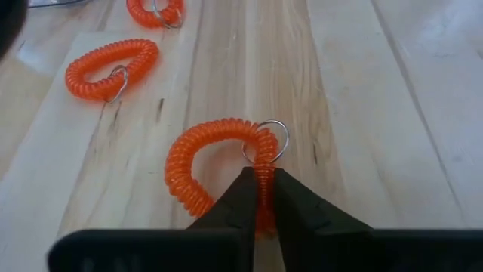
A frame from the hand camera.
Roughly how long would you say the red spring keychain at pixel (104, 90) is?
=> About 4.8 centimeters.
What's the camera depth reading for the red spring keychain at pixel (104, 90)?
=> About 12.1 centimeters.
